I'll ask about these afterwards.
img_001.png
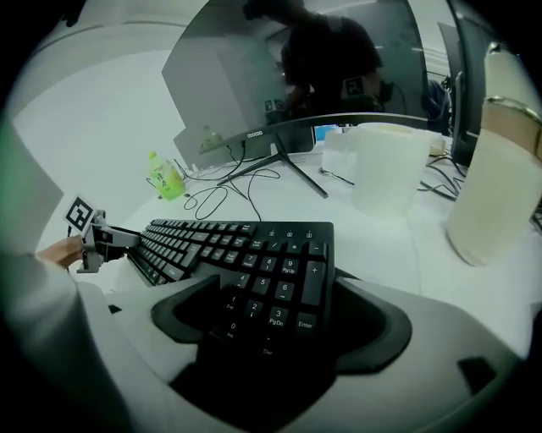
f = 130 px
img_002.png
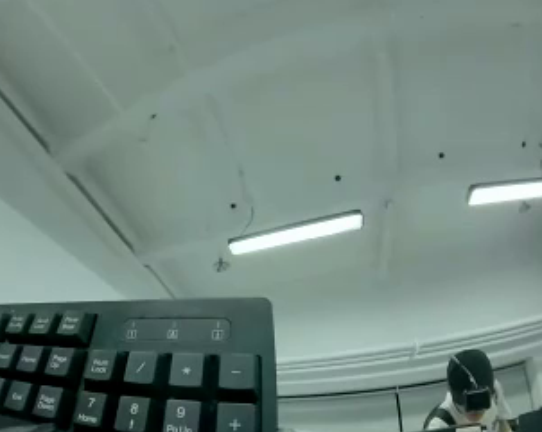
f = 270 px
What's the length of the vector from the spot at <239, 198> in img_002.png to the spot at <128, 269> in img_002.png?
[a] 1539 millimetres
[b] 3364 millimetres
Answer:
[a] 1539 millimetres
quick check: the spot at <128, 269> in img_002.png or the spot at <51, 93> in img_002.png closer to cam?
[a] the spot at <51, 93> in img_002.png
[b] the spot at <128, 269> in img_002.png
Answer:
[a] the spot at <51, 93> in img_002.png
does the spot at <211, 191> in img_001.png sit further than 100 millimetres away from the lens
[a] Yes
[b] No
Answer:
[a] Yes
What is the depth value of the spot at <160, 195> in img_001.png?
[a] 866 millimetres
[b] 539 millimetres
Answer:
[b] 539 millimetres
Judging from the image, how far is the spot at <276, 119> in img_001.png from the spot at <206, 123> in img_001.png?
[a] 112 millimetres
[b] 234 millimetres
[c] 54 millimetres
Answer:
[b] 234 millimetres
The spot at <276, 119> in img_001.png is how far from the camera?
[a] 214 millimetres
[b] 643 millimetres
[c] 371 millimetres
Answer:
[a] 214 millimetres
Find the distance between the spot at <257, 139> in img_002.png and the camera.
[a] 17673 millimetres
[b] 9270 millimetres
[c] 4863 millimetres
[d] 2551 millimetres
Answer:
[d] 2551 millimetres
